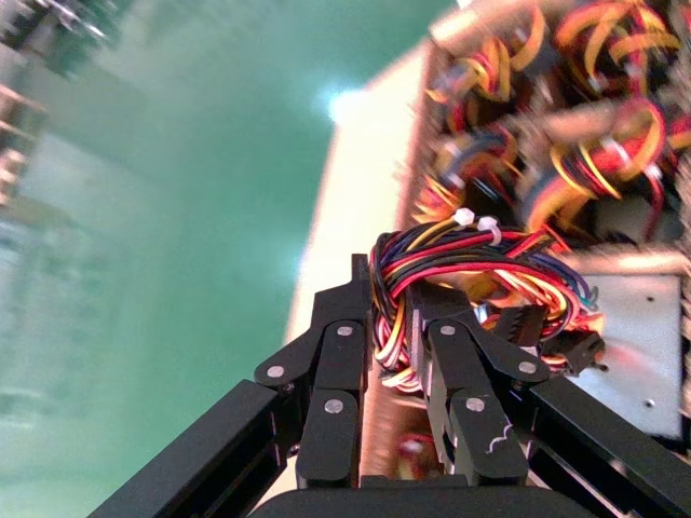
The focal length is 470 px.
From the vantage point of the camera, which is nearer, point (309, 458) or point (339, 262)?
point (309, 458)

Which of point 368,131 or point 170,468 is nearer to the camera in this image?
point 170,468

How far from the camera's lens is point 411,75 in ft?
1.254

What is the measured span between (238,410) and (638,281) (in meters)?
0.218

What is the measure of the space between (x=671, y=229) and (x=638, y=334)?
0.239 feet

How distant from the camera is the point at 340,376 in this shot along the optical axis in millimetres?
106

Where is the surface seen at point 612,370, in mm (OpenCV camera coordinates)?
(132, 55, 227)

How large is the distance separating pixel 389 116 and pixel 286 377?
32.5cm

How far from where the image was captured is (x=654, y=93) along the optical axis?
0.870 feet

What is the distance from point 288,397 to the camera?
0.344 feet

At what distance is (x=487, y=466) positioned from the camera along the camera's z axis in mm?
81

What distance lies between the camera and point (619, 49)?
0.907 feet

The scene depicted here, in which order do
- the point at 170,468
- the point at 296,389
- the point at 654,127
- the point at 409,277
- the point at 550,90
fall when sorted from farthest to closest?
the point at 550,90
the point at 654,127
the point at 409,277
the point at 296,389
the point at 170,468

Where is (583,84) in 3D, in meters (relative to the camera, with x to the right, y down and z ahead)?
(0.155, -0.114, 0.303)

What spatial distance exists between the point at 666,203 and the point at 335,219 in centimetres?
24.5

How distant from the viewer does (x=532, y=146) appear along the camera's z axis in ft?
0.971

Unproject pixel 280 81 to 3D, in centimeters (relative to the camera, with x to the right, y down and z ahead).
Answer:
(-30.4, -82.8, 220.0)

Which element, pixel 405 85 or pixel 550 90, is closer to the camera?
pixel 550 90

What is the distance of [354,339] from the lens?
0.394 ft

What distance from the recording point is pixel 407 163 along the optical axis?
341 millimetres

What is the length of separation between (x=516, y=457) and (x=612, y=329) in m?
0.180

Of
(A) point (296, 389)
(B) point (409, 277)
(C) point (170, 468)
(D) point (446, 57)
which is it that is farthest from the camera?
(D) point (446, 57)

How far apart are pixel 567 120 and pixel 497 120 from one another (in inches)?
2.51
